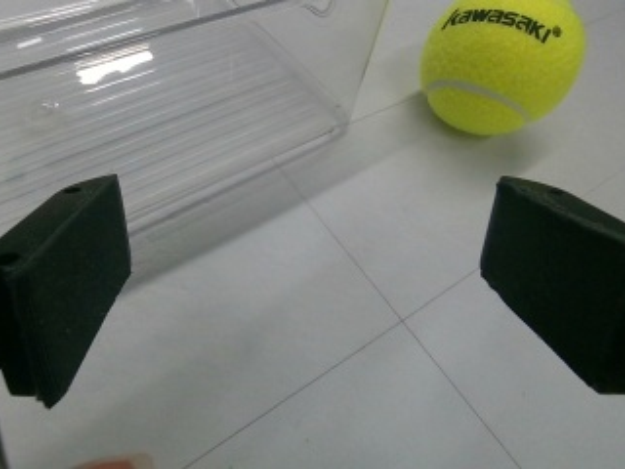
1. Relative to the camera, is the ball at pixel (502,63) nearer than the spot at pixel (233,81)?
No.
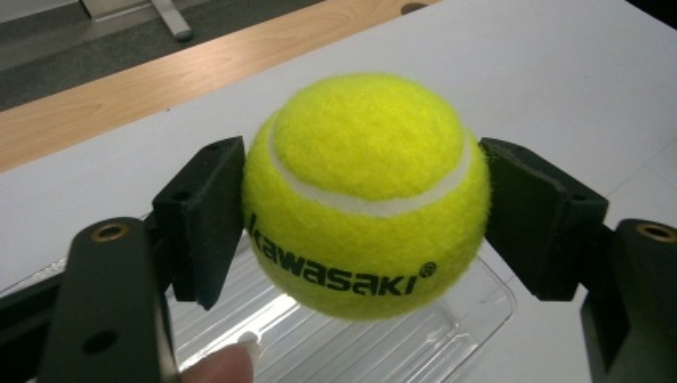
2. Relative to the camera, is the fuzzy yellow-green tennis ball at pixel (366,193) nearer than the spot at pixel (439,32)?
Yes.
